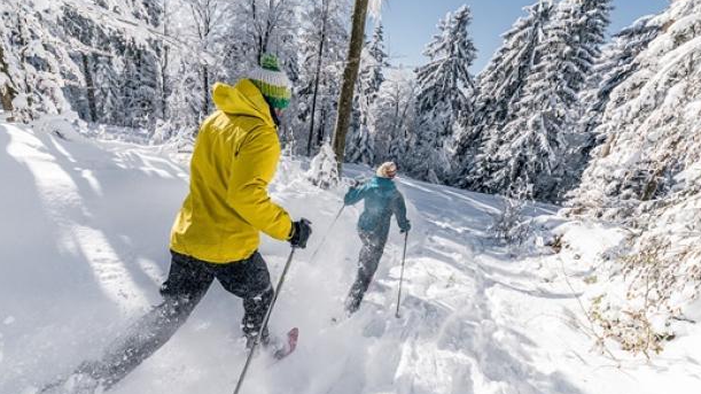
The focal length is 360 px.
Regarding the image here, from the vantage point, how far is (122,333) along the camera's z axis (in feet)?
7.45

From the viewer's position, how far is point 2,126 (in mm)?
4478

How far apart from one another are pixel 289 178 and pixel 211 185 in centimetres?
616

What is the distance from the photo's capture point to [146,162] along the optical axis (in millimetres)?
5059

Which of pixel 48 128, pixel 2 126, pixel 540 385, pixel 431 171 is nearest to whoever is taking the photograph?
pixel 540 385

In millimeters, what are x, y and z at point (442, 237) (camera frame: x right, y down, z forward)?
(2101, 937, 8232)

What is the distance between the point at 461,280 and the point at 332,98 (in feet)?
71.5

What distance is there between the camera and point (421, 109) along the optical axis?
2659cm

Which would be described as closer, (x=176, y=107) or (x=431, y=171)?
(x=176, y=107)

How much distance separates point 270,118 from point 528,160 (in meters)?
19.7

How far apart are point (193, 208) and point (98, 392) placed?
1.24 metres

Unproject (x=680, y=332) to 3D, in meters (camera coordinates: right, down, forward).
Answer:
(3.52, 1.45, 3.87)

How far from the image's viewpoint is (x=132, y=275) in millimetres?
2841

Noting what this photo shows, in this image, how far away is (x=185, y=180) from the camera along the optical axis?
15.3ft

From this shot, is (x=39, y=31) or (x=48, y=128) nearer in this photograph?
(x=48, y=128)

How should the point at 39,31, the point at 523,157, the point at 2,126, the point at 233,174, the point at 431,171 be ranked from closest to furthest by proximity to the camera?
the point at 233,174 < the point at 2,126 < the point at 39,31 < the point at 523,157 < the point at 431,171

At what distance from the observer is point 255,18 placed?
2099 centimetres

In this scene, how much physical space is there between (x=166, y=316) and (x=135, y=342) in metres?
0.23

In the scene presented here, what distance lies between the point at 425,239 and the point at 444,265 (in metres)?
1.53

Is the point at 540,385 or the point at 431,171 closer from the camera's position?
the point at 540,385

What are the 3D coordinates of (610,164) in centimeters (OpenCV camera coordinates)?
(467, -56, 661)

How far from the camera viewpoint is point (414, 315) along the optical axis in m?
4.21

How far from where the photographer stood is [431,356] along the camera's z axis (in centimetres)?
339
